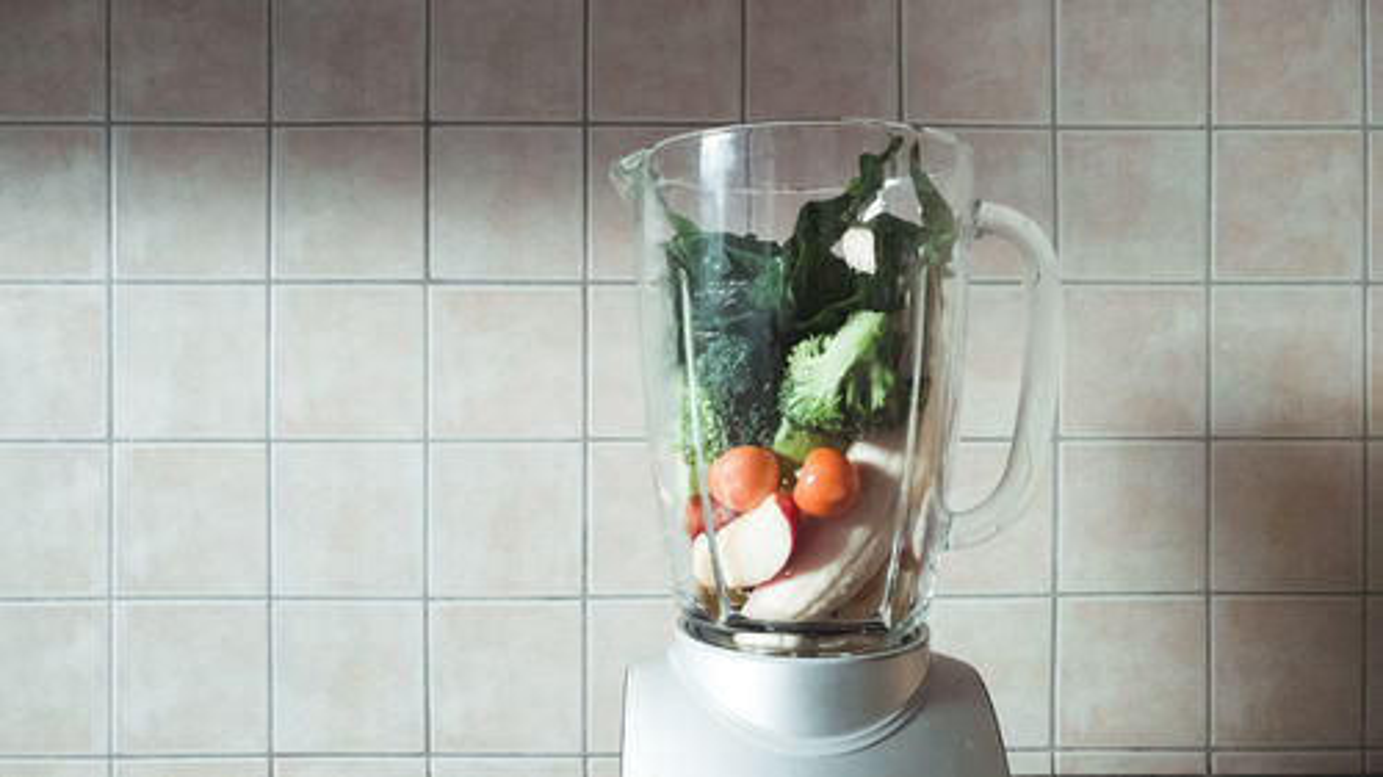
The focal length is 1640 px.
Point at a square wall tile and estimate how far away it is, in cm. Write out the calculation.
Position in the image: (1287, 670)
Opposite edges: (1284, 598), (1290, 745)
Size in the image = sqrt((1290 - 1284)^2 + (745 - 598)^2) = 147 px
True size: about 9.6 cm
Depth = focal length * true size / size in the image = 1640 * 9.6 / 147 = 107.1 cm
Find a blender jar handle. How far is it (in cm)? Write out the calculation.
Position in the image: (1033, 380)
Opposite edges: (1002, 529), (1035, 225)
Size in the image = sqrt((1035 - 1002)^2 + (529 - 225)^2) = 306 px
True size: about 15.8 cm
Depth = focal length * true size / size in the image = 1640 * 15.8 / 306 = 84.7 cm
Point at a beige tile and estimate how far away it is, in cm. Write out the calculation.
Position in the image: (347, 360)
Opposite edges: (333, 435), (363, 286)
Size in the image = sqrt((363 - 333)^2 + (435 - 286)^2) = 152 px
True size: about 9.8 cm
Depth = focal length * true size / size in the image = 1640 * 9.8 / 152 = 105.7 cm
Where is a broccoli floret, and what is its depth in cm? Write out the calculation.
Position in the image: (845, 377)
Opposite edges: (789, 421), (900, 333)
Size in the image = sqrt((900 - 789)^2 + (421 - 333)^2) = 142 px
True size: about 6.6 cm
Depth = focal length * true size / size in the image = 1640 * 6.6 / 142 = 76.2 cm
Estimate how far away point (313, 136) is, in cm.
105.6
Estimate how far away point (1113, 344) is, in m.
1.063
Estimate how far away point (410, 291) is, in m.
1.058
